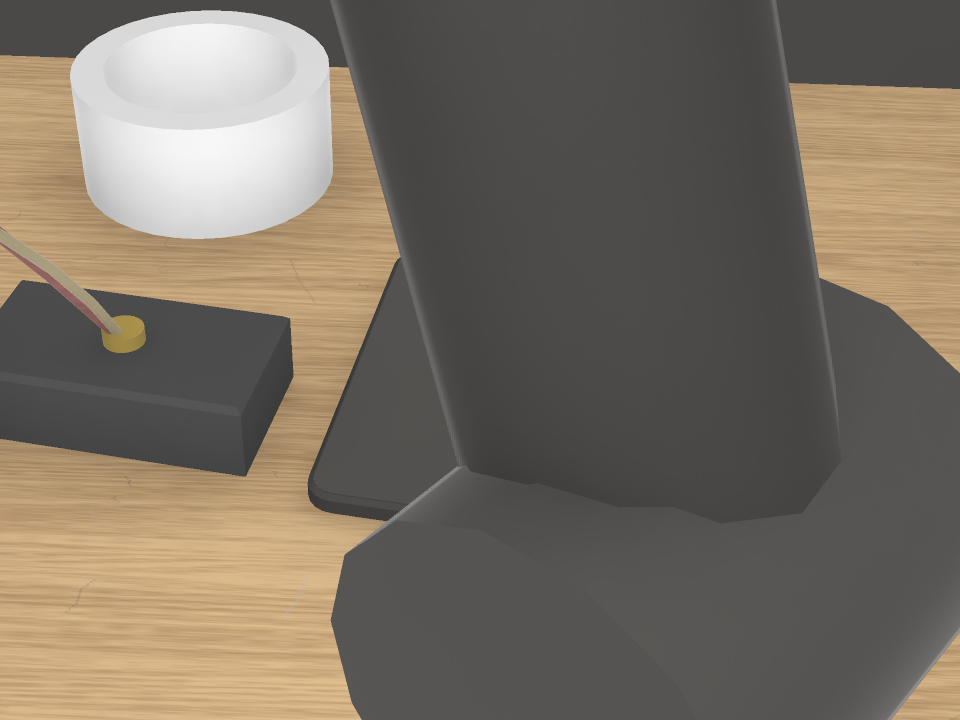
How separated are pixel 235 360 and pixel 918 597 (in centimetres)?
28.2

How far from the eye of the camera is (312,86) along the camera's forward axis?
2.035 ft

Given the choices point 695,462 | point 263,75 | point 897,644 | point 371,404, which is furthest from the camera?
point 263,75

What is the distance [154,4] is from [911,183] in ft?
5.67

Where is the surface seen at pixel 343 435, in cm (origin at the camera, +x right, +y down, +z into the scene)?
(-4.4, 2.4, 51.7)

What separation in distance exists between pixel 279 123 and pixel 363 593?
1.143 ft

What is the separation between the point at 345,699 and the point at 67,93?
372 mm

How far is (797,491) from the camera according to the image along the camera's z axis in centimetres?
26.7

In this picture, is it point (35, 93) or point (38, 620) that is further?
point (35, 93)

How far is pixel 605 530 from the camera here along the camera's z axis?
255mm

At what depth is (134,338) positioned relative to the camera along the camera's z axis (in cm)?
51.4

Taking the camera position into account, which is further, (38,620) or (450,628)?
(38,620)

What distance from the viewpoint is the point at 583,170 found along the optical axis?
23.5 cm

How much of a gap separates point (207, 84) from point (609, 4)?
477mm

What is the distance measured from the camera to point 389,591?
0.922ft

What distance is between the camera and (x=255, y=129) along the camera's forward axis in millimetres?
600

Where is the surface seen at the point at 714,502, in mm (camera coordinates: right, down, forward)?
(38, 23, 260)

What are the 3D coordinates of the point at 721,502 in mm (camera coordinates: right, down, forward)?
(39, 23, 260)

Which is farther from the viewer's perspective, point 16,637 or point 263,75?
point 263,75

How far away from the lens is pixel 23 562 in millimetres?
480

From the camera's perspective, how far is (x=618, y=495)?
259mm

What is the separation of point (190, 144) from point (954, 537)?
378mm

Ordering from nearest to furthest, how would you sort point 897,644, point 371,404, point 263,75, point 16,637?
point 897,644 < point 16,637 < point 371,404 < point 263,75
